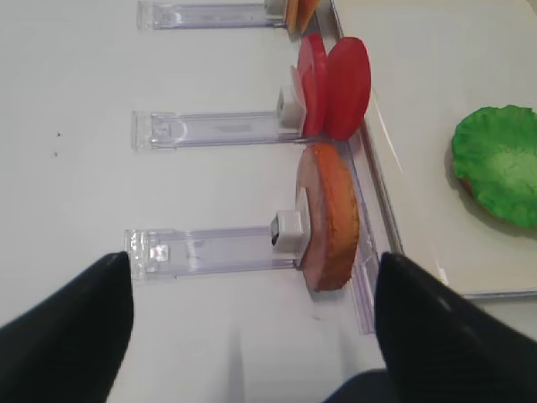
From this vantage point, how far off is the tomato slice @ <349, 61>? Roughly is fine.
approximately 329 millimetres
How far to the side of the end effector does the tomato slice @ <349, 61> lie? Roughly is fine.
right 75 millimetres
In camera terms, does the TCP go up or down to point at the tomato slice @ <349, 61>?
up
